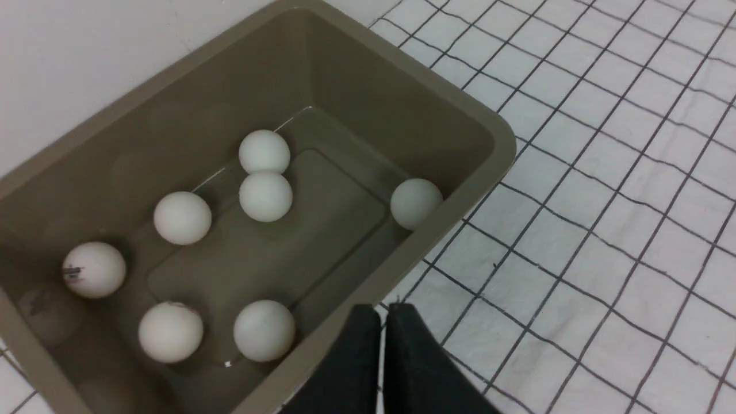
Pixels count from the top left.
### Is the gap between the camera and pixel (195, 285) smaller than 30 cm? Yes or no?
No.

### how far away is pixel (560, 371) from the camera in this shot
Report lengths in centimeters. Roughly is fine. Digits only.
35

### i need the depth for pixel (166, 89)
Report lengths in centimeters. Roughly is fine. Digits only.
36

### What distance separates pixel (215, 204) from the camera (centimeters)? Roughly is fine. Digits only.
42

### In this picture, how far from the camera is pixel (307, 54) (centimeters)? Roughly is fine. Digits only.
43

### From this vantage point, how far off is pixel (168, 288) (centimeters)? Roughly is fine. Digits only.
38

